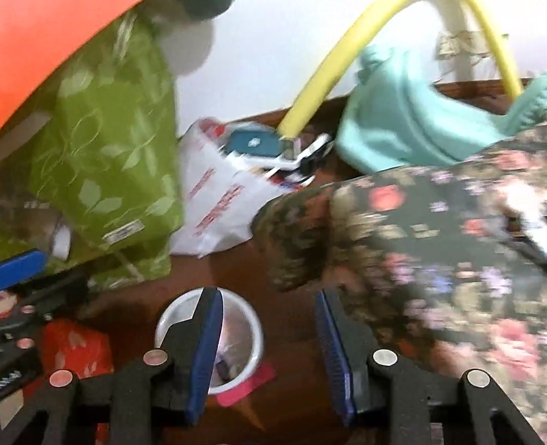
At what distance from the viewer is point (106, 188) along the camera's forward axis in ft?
1.11

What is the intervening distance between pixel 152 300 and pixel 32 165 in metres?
0.56

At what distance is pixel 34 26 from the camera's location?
0.15m

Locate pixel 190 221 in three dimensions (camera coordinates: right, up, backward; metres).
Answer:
(-0.191, 0.002, -0.712)

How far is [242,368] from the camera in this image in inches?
24.02

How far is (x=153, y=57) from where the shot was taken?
1.692 feet

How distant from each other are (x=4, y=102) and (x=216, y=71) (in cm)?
64.5

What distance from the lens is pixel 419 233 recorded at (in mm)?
235

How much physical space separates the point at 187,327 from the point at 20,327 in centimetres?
9.7

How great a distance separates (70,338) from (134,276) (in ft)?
0.73

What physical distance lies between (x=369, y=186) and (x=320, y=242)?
9.9cm

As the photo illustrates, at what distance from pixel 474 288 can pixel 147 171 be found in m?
0.37

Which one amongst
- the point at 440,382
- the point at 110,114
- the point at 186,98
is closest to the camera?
the point at 440,382

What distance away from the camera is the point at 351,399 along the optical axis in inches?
2.70

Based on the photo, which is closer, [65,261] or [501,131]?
[65,261]

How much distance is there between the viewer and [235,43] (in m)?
0.68

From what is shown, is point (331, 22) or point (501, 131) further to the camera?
point (331, 22)

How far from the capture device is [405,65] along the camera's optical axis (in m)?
0.57

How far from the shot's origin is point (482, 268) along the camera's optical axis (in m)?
0.22

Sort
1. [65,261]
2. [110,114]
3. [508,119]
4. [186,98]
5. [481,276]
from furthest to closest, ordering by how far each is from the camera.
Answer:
[186,98]
[508,119]
[65,261]
[110,114]
[481,276]

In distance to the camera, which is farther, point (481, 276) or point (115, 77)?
point (115, 77)

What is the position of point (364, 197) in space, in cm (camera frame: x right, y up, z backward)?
(7.5, 2.1, -25.5)

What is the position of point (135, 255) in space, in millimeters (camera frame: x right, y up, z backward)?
(-307, -73, -656)
